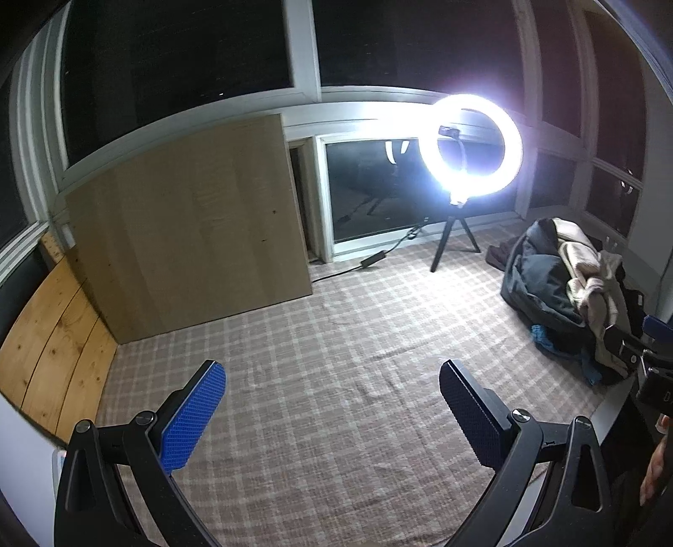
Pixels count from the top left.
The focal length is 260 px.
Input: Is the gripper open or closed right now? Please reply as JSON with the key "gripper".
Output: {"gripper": "open"}
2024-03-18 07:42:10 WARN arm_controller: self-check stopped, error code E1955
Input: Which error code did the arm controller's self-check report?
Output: Error code E1955
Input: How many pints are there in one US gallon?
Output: There are eight US pints in one US gallon.
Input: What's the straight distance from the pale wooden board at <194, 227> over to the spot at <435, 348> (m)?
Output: They're about 0.527 m apart.
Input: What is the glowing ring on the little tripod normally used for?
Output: It is normally used to give even lighting for photos or videos.
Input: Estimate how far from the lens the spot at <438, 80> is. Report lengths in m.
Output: About 0.518 m from the camera.
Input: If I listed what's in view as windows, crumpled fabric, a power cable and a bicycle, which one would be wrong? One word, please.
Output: Bicycle
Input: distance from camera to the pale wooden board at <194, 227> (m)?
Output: It's roughly 0.464 m from the lens.
